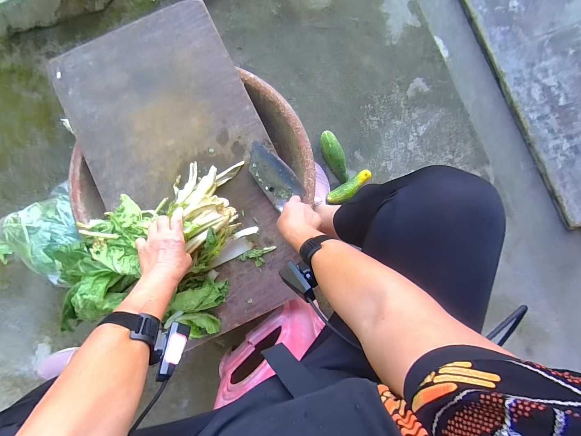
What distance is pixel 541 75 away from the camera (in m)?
0.824

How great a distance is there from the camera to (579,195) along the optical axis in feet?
2.638

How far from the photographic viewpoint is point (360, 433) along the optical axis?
6.29 inches

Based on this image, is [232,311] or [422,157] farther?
[422,157]

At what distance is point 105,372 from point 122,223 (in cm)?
34.4

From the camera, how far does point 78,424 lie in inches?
8.74

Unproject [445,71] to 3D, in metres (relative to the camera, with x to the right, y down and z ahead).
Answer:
(0.496, -0.469, 0.846)

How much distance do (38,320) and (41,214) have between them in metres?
0.342

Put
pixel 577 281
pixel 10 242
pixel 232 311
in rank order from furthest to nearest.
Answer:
pixel 577 281, pixel 10 242, pixel 232 311

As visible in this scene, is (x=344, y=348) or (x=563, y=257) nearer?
(x=344, y=348)

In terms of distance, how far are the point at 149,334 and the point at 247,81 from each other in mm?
609

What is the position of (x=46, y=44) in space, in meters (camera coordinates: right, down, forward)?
(-0.775, -0.549, 0.837)

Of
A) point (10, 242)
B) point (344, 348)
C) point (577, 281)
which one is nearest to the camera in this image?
point (344, 348)

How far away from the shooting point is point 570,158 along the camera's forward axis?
810mm

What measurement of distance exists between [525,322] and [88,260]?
3.825 ft

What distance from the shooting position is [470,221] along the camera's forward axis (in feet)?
1.059

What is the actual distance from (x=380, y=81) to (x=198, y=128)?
589mm

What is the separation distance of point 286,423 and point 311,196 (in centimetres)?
50.9

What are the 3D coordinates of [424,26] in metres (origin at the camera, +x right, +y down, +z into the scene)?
(0.430, -0.615, 0.849)

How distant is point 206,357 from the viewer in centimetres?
77.3

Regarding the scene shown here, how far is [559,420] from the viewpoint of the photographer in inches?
4.87

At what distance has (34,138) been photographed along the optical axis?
2.706 feet

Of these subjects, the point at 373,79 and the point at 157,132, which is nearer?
the point at 157,132
